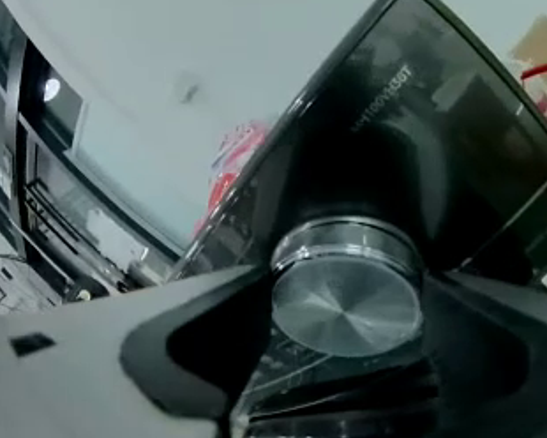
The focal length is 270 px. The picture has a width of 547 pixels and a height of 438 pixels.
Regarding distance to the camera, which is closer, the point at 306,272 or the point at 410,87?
the point at 410,87

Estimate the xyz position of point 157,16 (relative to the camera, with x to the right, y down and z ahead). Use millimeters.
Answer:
(-458, -665, 777)

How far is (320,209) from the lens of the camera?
0.120 metres

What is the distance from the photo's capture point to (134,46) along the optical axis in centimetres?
87.3

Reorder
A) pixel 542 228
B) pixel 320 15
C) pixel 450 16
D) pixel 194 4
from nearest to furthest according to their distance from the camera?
pixel 450 16 < pixel 542 228 < pixel 320 15 < pixel 194 4

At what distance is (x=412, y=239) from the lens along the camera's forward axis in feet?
0.365

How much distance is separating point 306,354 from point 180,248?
1.975 m

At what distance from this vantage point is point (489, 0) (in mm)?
420

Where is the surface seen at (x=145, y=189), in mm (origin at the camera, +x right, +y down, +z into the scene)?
(-843, -159, 1779)

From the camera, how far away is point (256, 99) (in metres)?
0.857

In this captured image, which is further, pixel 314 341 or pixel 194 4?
pixel 194 4

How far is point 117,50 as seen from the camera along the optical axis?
90.4 centimetres

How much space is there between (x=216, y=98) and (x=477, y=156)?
957 millimetres

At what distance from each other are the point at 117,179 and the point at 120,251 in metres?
0.718

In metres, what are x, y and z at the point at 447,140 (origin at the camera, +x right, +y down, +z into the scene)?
(0.061, -0.026, 0.078)

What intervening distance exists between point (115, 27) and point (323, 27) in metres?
0.826

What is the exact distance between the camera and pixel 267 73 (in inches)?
31.03

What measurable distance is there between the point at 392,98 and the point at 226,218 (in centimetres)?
8.6

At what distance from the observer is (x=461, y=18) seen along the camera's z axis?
19.12 inches

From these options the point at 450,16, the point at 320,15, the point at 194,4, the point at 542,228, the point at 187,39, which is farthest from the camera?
the point at 187,39

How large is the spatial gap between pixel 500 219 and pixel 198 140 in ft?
3.492

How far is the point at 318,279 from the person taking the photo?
9.7 centimetres
